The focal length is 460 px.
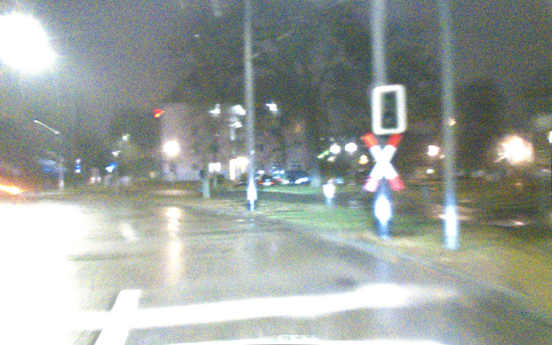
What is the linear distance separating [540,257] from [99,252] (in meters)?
7.98

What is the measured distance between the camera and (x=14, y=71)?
35628 mm

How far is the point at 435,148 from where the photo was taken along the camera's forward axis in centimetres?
993

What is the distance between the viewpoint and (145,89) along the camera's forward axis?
2602 centimetres

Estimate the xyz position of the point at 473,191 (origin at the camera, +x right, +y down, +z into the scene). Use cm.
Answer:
(1063, 116, 2560)

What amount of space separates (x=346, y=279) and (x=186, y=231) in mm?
6621

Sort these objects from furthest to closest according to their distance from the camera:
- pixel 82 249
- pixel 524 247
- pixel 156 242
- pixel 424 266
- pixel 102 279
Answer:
1. pixel 156 242
2. pixel 82 249
3. pixel 524 247
4. pixel 424 266
5. pixel 102 279

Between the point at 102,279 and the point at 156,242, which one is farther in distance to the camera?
the point at 156,242

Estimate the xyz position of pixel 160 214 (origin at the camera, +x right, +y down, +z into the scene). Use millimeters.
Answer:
(-4725, 1659, 18282)

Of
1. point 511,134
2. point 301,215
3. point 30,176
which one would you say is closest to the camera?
point 511,134

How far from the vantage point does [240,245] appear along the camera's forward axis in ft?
32.7

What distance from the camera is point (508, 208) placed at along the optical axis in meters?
17.4

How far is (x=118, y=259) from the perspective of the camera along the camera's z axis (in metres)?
8.31

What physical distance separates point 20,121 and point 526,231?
117 ft

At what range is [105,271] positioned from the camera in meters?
7.32

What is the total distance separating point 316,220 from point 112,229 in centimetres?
594

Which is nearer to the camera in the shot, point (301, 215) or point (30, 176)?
point (301, 215)

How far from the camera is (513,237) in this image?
31.7ft

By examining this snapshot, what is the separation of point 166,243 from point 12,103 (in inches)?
1225

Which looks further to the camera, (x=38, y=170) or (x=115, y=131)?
(x=38, y=170)

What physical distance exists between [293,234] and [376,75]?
958 inches

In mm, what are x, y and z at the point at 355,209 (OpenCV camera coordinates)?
(2892, 1464, 17931)

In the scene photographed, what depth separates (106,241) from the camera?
10550 millimetres
